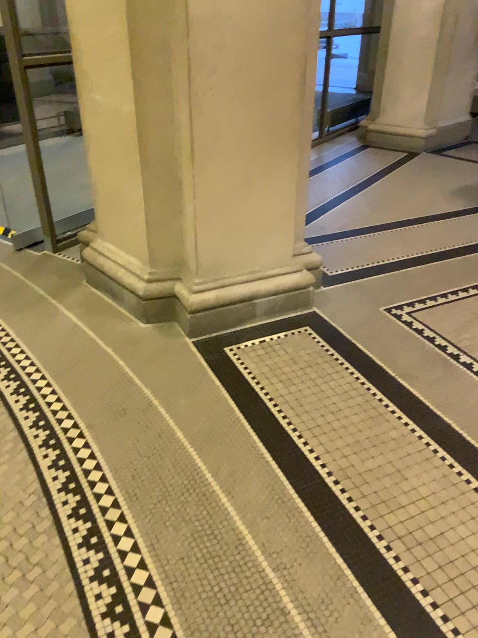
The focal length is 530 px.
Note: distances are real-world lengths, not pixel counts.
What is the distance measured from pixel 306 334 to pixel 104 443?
44.9 inches

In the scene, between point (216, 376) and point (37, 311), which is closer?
point (216, 376)

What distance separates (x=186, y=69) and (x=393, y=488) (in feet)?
5.92

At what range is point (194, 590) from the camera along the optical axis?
1.48m

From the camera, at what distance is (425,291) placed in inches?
120

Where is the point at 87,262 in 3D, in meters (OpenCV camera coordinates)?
(-0.89, -0.30, 3.11)

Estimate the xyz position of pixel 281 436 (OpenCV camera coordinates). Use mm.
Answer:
(166, 473, 2016)

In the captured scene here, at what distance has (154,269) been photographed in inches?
106

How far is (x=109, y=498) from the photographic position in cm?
176

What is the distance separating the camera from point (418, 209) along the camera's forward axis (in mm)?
4293

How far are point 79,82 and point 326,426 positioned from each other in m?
2.03

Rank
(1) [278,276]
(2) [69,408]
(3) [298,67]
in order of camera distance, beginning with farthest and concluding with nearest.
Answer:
(1) [278,276] > (3) [298,67] > (2) [69,408]

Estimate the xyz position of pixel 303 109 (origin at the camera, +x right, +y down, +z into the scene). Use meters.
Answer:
(0.30, -0.93, 2.41)

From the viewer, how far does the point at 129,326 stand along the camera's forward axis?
270cm

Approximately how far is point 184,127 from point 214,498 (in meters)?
1.54

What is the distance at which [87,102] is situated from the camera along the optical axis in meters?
2.64

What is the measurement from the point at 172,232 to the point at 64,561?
1.57 metres

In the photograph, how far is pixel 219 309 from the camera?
8.69 feet

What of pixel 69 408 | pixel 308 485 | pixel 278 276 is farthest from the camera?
pixel 278 276

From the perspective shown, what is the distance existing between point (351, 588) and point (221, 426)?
0.77 metres

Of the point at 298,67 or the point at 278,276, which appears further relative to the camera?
the point at 278,276

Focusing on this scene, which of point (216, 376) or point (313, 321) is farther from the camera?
point (313, 321)

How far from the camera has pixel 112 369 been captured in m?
2.38
